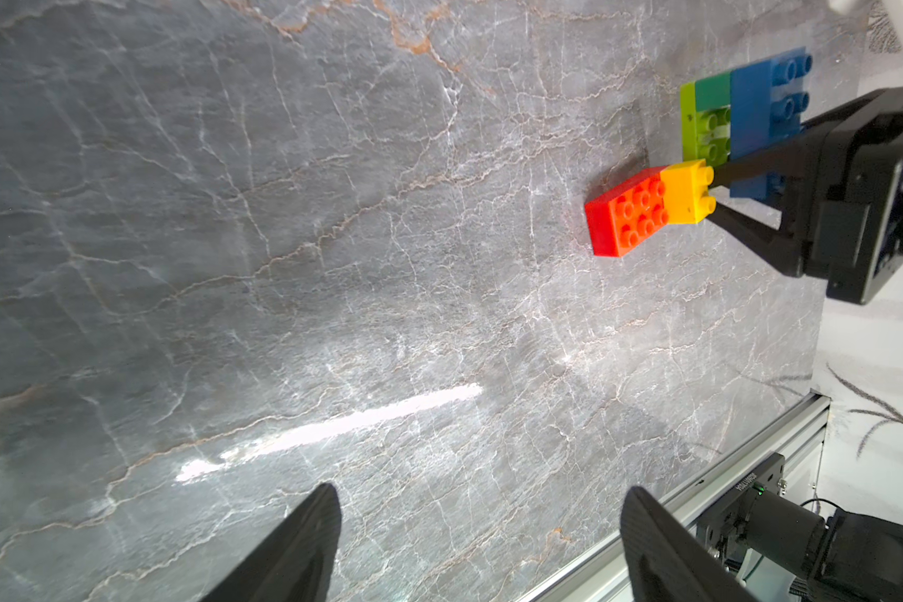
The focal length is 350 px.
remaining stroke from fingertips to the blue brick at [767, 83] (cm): 14.2
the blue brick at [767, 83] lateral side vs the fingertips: right
